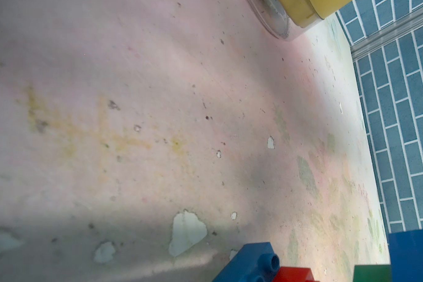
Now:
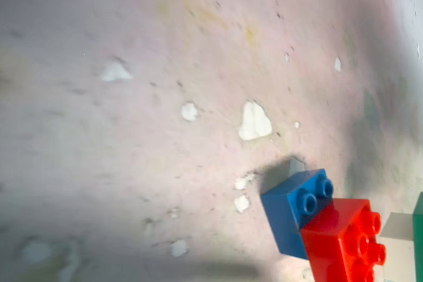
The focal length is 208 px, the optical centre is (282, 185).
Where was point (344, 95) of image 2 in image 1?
[279, 169]
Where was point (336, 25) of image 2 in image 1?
[265, 108]
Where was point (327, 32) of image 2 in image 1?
[258, 117]
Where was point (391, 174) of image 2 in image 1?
[331, 224]
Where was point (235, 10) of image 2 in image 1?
[159, 127]
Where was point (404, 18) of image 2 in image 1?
[326, 84]
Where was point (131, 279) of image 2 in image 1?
out of view
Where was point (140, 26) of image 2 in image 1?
[38, 179]
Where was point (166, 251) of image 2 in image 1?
out of view
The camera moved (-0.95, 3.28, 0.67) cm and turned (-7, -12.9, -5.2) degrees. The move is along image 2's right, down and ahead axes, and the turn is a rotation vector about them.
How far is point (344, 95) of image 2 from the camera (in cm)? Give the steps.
Match in image 1: (279, 169)
Lens distortion: small, but non-square pixels can throw off triangulation
Depth by eye ≈ 15.9 cm
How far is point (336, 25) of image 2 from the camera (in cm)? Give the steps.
Match in image 1: (265, 108)
Lens distortion: small, but non-square pixels can throw off triangulation
Depth by eye ≈ 15.3 cm
